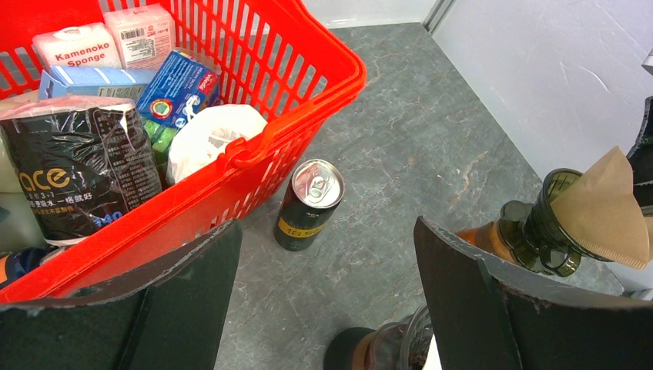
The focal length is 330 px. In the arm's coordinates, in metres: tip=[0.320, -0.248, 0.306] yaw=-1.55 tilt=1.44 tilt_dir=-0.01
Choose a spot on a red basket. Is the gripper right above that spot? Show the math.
Red basket: pixel (298, 85)
Spot straight below the gripper: (259, 328)
Offset right in the picture: about -0.003 m
Offset up in the picture: about 0.205 m
Picture right, in the arm's axes = (cos(yaw), sin(yaw)) = (cos(-1.55), sin(-1.55)) = (0.021, -1.000)
Picture up, in the arm's axes = (-sin(yaw), cos(yaw)) = (1.000, 0.021)
Move = offset right * picture right + offset up * picture up = -0.003 * (0.021, -1.000) + 0.205 * (1.000, 0.021) = (0.205, 0.007) m
Target = tip + move = (0.320, -0.248) + (0.205, 0.007) = (0.525, -0.241) m
Distance to move = sqrt(0.205^2 + 0.007^2) = 0.205 m
Lined up (within 0.02 m)? 0.205 >= 0.02, so no
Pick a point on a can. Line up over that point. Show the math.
Can: pixel (316, 185)
Spot straight below the gripper: (259, 328)
Offset right in the picture: about 0.027 m
Offset up in the picture: about 0.111 m
Picture right, in the arm's axes = (cos(yaw), sin(yaw)) = (cos(-1.55), sin(-1.55)) = (0.021, -1.000)
Picture up, in the arm's axes = (-sin(yaw), cos(yaw)) = (1.000, 0.021)
Move = offset right * picture right + offset up * picture up = 0.027 * (0.021, -1.000) + 0.111 * (1.000, 0.021) = (0.112, -0.025) m
Target = tip + move = (0.320, -0.248) + (0.112, -0.025) = (0.432, -0.273) m
Distance to move = sqrt(0.112^2 + (-0.025)^2) = 0.115 m
Lined up before moving (within 0.02 m)? 0.115 >= 0.02, so no
